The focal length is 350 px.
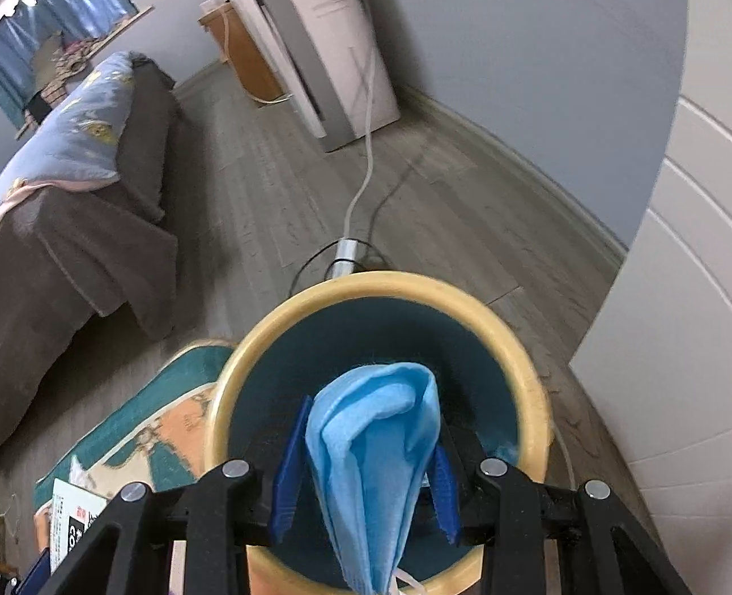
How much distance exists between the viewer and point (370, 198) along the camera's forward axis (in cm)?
73.6

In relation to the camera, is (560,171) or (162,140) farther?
(162,140)

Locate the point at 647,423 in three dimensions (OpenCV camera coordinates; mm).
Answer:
(298, 126, 260)

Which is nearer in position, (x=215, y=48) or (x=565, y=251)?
(x=565, y=251)

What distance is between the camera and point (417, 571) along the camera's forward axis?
17.5 cm

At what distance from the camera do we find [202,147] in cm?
126.5

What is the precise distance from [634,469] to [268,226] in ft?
2.790

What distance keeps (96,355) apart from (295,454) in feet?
3.538

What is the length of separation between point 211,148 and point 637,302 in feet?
4.705

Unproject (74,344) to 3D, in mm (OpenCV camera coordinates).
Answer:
(-1009, 142, 886)

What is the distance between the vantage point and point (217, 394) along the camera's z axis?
26.9cm

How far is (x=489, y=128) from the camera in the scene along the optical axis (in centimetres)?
61.7

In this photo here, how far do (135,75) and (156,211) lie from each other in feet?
3.179

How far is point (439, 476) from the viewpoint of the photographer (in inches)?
3.18

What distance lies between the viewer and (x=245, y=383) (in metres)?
0.282

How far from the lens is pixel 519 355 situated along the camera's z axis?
0.213 meters

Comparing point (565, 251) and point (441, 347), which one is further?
point (565, 251)
